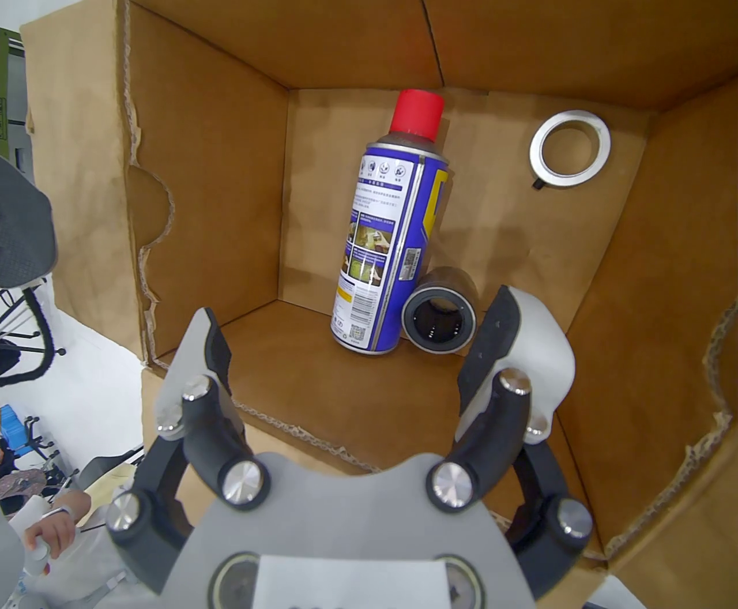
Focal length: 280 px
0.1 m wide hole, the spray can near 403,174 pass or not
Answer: yes
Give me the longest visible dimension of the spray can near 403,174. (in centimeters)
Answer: ~19.4 cm
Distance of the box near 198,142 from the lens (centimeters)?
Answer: ~18.5 cm
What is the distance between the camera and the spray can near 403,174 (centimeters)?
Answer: ~17.7 cm
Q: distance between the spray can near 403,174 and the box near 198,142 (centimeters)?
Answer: ~14.2 cm
